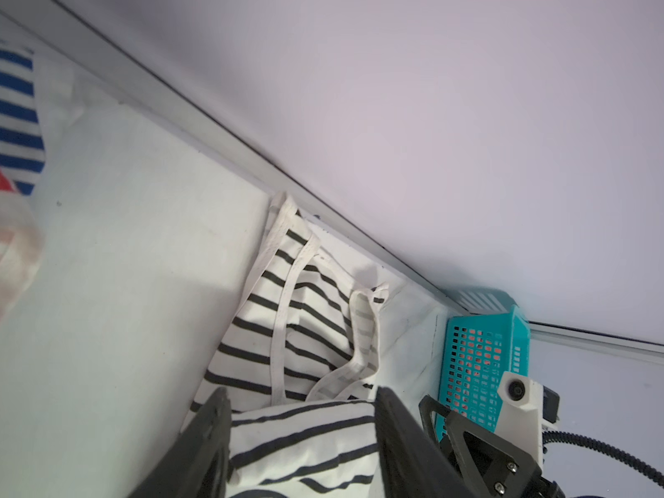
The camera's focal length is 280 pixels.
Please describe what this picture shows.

The picture shows a black-and-white striped cloth on a pale surface beside a plain wall, with black gripper fingers at the lower edge, a teal perforated container and a robotic device with a black cable on the right, and a blue-and-white striped item at the left edge.

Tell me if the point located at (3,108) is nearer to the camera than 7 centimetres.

No

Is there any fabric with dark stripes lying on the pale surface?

Yes, there is fabric with dark stripes lying on the surface.

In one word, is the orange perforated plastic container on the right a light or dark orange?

Teal

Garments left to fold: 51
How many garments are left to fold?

There are 51 garments left to fold.

